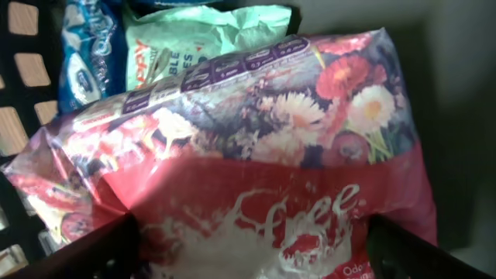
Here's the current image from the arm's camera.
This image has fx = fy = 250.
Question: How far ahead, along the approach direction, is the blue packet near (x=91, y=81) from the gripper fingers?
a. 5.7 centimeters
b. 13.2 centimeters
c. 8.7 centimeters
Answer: a

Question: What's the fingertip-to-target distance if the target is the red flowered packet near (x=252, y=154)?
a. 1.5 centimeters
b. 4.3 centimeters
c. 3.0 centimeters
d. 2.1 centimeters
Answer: b

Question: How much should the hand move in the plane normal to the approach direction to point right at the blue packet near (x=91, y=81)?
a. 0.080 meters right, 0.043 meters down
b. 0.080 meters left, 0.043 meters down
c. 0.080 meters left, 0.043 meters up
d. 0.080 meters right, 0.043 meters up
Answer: c

